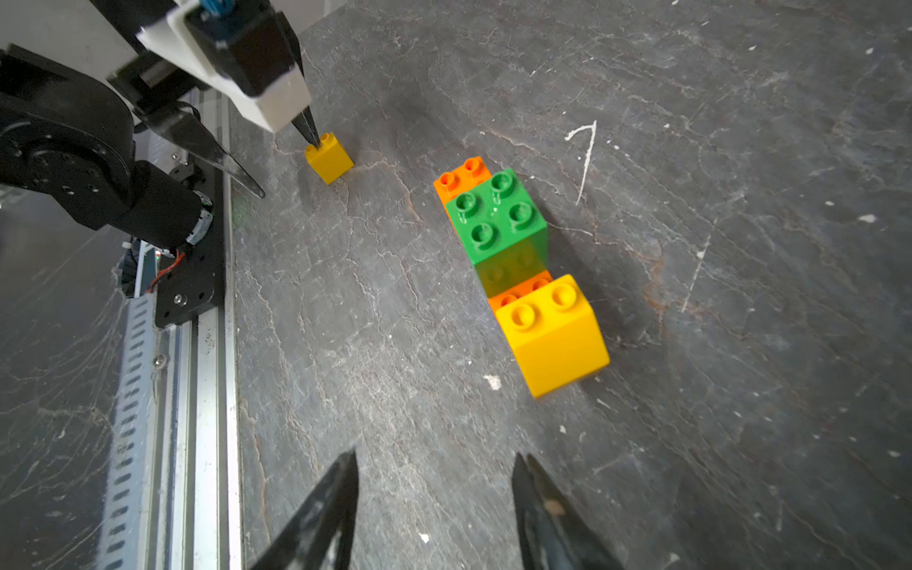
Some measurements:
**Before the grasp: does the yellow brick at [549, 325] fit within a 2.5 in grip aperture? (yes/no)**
yes

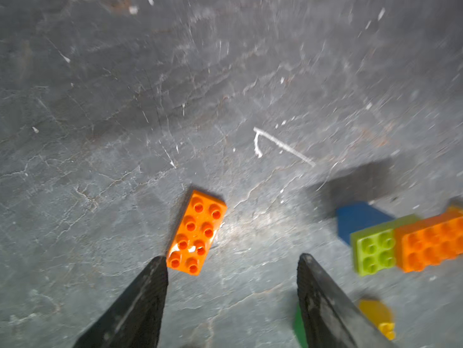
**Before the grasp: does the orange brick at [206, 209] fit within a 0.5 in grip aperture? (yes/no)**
no

